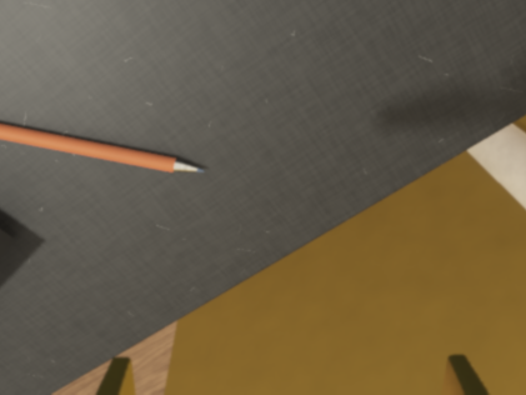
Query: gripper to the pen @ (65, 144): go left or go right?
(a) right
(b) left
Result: b
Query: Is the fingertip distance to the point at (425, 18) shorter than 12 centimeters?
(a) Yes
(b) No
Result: b
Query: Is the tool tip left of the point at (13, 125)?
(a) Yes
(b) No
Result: b
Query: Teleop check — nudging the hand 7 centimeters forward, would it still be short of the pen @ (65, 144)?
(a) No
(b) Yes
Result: b
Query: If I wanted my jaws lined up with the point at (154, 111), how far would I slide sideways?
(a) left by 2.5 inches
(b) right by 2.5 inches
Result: a
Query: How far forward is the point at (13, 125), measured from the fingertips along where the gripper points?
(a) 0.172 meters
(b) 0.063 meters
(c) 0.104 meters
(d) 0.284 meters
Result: a
